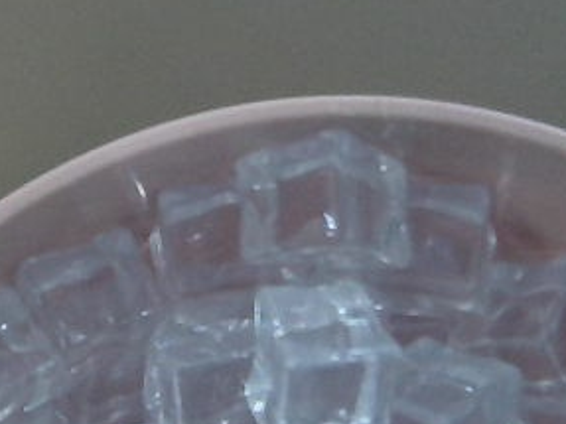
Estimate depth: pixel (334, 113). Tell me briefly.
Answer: The camera sees pixel (334, 113) at a depth of 14.8 cm.
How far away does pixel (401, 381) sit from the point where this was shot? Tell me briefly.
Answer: The camera is separated from pixel (401, 381) by 17.4 cm.
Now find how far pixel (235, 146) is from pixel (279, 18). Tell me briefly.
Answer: Taking depth into account, pixel (279, 18) and pixel (235, 146) are 10.3 cm apart.
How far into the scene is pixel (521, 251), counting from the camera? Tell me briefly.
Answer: In camera coordinates, pixel (521, 251) has a depth of 17.8 cm.
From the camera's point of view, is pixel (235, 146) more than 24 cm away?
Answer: No
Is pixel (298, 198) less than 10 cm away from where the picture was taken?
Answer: No
